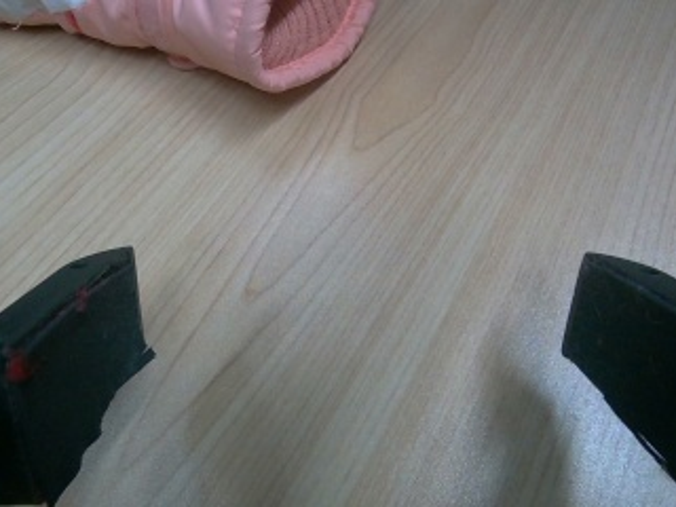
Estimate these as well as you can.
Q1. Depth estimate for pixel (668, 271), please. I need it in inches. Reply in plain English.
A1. The distance between the lens and pixel (668, 271) is 4.8 in.

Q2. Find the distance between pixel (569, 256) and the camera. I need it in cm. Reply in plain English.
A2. From where the picture was taken, pixel (569, 256) is about 12.5 cm away.

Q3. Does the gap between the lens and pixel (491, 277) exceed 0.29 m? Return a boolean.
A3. False

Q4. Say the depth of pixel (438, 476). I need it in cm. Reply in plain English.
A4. Pixel (438, 476) lies at roughly 9.9 cm from the camera.

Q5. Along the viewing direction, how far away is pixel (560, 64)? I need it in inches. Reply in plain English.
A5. The camera is separated from pixel (560, 64) by 6.5 in.

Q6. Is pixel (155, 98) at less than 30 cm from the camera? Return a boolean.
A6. True

